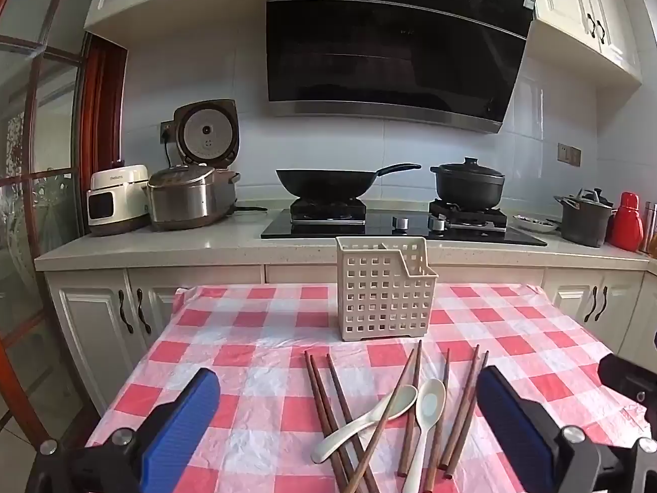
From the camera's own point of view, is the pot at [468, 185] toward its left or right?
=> right
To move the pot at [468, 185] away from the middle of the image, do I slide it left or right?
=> right
